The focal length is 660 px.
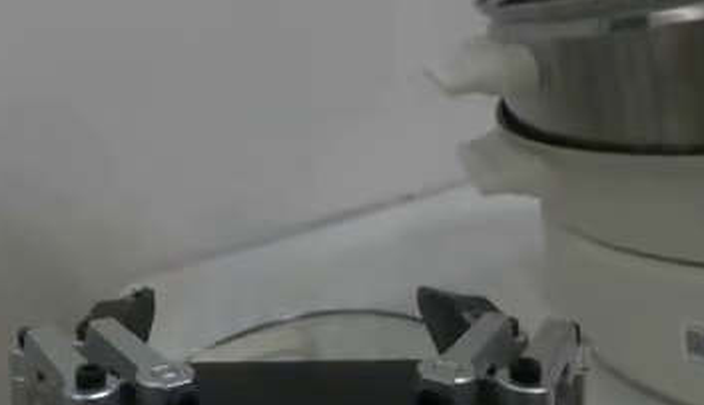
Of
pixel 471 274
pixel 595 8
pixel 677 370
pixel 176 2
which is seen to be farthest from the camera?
pixel 176 2

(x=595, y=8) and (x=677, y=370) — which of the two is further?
(x=677, y=370)

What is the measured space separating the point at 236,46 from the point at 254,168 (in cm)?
13.8

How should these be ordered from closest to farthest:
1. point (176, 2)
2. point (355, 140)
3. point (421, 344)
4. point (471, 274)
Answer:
point (421, 344) < point (471, 274) < point (176, 2) < point (355, 140)

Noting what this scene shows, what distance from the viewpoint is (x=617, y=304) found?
36.7 centimetres

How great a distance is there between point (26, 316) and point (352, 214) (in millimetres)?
422

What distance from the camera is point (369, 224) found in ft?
2.340

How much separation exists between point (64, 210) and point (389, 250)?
38.5 cm

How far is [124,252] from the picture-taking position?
76.0cm

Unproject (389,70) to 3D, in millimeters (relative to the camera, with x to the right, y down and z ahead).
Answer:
(38, -141, 709)

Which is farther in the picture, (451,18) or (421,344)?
(451,18)

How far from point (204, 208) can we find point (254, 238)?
68 mm

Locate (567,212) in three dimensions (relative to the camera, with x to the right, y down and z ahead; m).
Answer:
(0.113, 0.004, 0.376)

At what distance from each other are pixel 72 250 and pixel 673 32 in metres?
0.674

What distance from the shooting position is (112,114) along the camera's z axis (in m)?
0.705

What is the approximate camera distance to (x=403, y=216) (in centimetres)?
71.1

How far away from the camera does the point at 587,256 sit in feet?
1.238

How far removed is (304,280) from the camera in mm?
630

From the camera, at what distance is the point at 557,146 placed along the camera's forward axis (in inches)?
13.65

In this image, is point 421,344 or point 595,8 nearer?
point 595,8

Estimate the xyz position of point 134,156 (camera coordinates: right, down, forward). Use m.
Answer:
(-0.248, -0.051, 0.722)

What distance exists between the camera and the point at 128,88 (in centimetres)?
69.7

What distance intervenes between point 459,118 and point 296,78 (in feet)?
0.595
